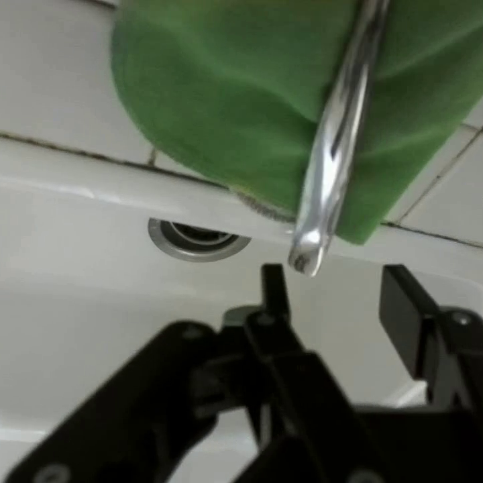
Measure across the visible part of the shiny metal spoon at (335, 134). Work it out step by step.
Actual size: about 1.3 cm
Edge pixels: (317, 130), (356, 139)
Size in the image = sqrt((356 - 317)^2 + (139 - 130)^2) = 40 px
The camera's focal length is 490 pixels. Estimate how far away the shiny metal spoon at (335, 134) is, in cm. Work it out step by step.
Distance from the camera = focal length * actual size / size in the image = 490 * 1.3 / 40 = 15.9 cm
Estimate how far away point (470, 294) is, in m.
0.293
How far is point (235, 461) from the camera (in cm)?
61.1
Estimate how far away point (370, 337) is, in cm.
43.5
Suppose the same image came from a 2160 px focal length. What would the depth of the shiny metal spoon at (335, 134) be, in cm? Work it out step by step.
Distance from the camera = focal length * actual size / size in the image = 2160 * 1.3 / 40 = 70.2 cm
